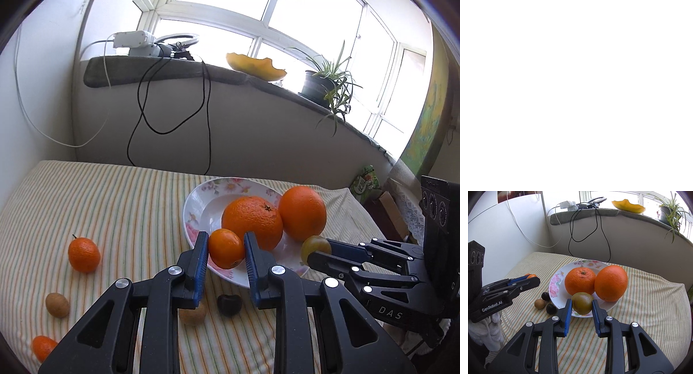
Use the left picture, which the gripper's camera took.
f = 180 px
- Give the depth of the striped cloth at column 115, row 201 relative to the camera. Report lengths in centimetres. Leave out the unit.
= 20.5
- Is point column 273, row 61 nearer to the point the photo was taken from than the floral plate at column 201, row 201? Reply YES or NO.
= NO
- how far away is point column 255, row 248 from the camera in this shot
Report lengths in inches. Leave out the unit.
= 3.8
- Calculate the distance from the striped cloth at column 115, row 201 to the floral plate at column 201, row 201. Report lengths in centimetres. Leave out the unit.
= 12.0
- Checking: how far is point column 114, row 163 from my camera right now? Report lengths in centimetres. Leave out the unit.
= 42.8
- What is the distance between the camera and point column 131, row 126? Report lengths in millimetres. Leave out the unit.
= 380
